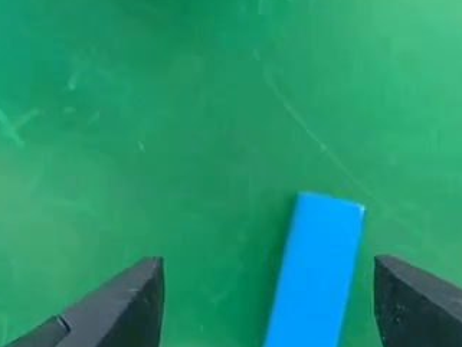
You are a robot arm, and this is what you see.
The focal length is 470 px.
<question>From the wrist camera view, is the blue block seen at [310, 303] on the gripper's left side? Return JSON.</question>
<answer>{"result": false}</answer>
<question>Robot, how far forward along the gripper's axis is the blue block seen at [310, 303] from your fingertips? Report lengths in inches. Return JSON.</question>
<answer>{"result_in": 1.8}</answer>
